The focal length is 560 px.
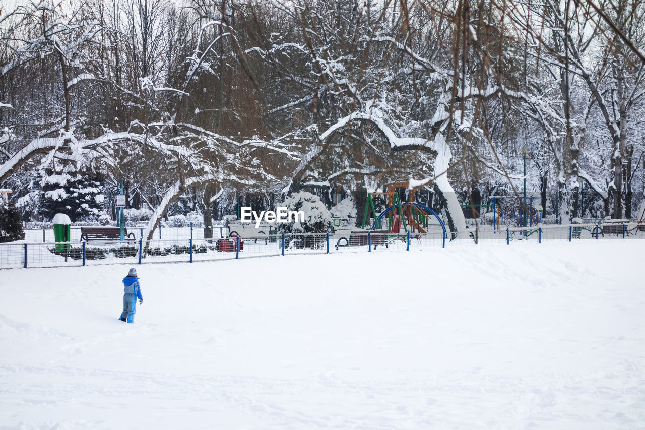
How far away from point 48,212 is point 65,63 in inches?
1384

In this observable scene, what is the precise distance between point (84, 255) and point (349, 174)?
16295 mm

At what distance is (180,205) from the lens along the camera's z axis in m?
59.9

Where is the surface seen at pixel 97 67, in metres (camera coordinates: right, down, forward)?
(-5.25, -3.44, 13.16)

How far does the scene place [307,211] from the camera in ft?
87.5

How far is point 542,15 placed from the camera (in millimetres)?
1578

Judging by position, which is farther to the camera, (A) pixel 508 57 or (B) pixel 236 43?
(A) pixel 508 57

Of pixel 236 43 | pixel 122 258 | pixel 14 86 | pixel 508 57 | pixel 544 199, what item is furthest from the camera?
pixel 544 199

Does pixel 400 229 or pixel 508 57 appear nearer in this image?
pixel 508 57

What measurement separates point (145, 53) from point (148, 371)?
9.19 meters

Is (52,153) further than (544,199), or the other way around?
(544,199)

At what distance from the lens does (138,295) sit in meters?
13.2

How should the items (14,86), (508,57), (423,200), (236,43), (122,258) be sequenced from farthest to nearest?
(423,200), (122,258), (14,86), (508,57), (236,43)

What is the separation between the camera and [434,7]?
5.01 ft

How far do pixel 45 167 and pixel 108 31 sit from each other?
5766mm

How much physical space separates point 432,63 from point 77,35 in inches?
472

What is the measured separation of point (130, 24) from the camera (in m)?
13.4

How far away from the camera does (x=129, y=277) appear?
43.1 feet

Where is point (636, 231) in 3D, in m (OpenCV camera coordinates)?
(17.61, 0.91, 31.72)

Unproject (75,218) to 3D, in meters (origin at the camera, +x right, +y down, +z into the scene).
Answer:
(-20.28, 0.29, 46.44)

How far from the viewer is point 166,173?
907 inches

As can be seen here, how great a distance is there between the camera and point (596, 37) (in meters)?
2.09

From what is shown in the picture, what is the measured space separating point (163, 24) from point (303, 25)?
46.6 feet
